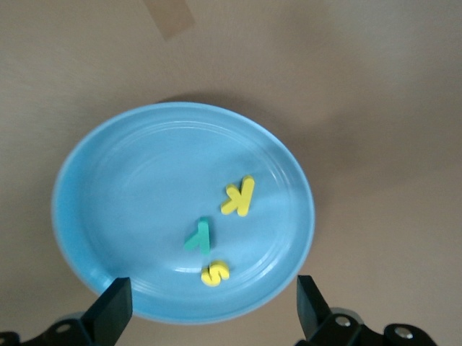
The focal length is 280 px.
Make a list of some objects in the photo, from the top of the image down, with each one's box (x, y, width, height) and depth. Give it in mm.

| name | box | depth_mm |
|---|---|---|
| blue plate | [52, 102, 263, 222] | 226 |
| yellow foam letter | [221, 175, 34, 42] | 222 |
| yellow foam letter | [201, 261, 29, 26] | 250 |

